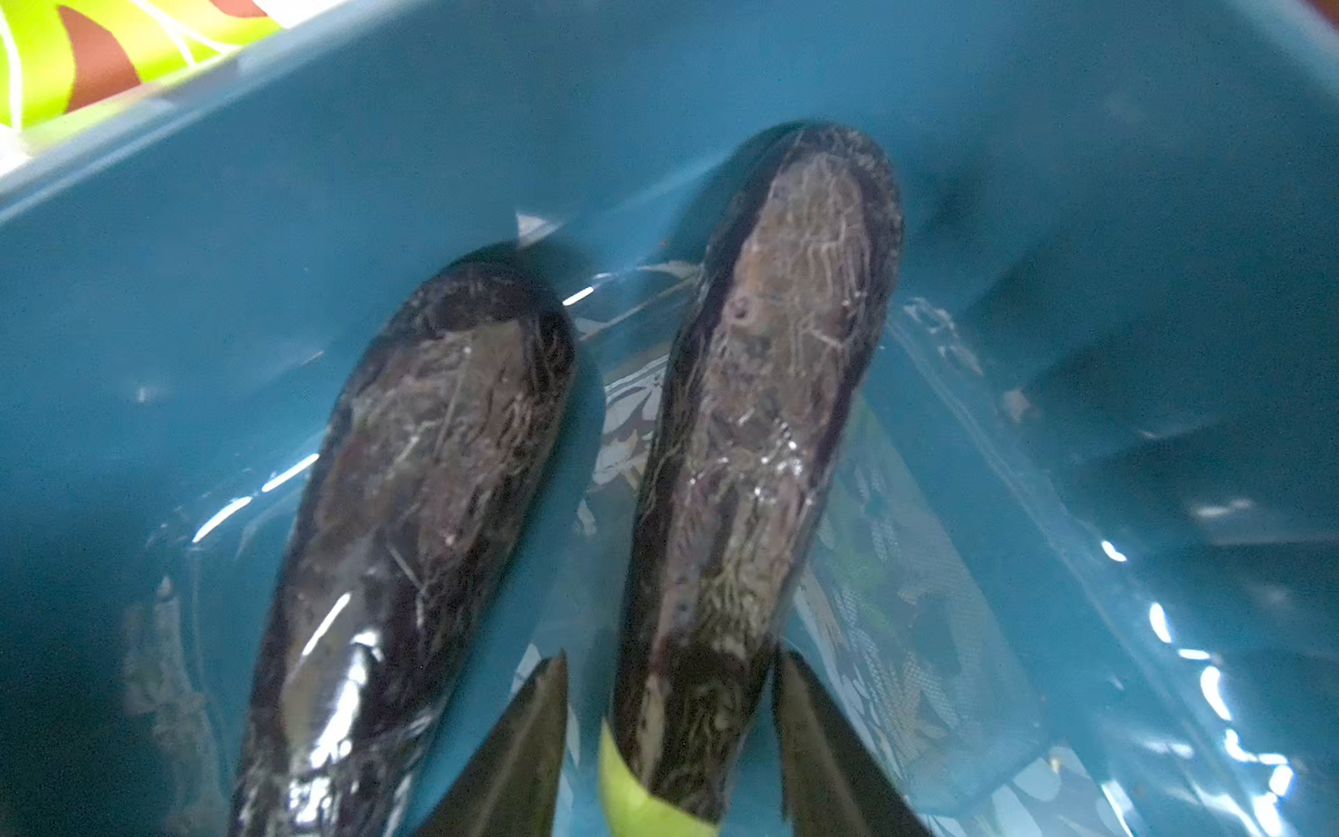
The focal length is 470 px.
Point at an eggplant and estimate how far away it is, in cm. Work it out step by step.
Pixel: (768, 434)
Opposite edges: (651, 444), (826, 500)
Apparent size = √((826 - 651)² + (500 - 444)²) = 184 px
Real size ≈ 3.5 cm
Depth = focal length · real size / apparent size = 470 · 3.5 / 184 = 8.9 cm
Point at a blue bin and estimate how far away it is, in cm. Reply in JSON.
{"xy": [1086, 216], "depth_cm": 8.4}
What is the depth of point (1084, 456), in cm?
10.5
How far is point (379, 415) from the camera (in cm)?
9.1
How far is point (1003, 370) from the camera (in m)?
0.11
